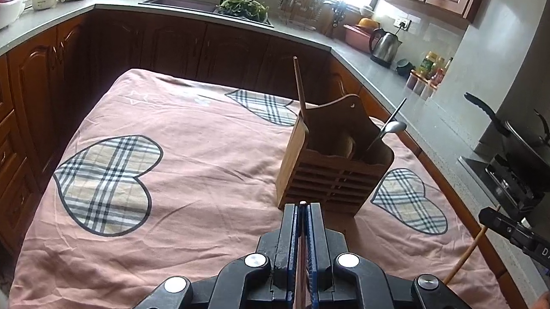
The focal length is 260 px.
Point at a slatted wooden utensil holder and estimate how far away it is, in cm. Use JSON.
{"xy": [312, 173], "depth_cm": 37.0}
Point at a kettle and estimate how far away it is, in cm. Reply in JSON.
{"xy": [382, 52], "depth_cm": 155.2}
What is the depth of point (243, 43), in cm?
133.6
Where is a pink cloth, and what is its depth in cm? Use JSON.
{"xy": [210, 187], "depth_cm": 38.0}
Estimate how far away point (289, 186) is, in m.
0.378
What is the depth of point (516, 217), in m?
0.523
